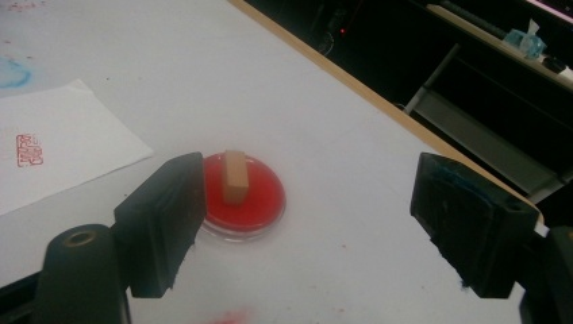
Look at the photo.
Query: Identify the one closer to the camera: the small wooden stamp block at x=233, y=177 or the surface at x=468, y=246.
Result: the surface at x=468, y=246
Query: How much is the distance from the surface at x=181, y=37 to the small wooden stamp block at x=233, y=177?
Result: 28.2 centimeters
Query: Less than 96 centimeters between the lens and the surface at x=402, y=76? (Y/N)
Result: N
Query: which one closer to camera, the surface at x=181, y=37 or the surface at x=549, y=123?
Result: the surface at x=181, y=37
